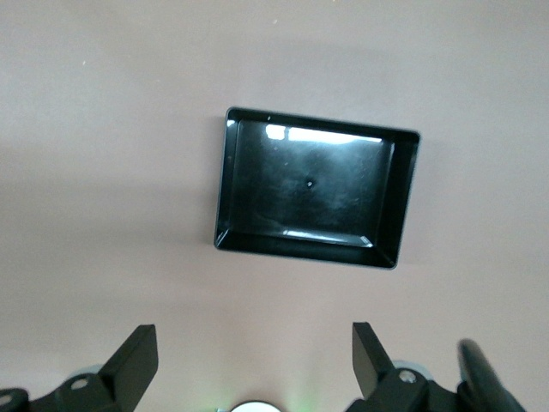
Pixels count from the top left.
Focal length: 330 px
Wider than 600 millimetres? I mean the glossy black box. Return a boolean.
false
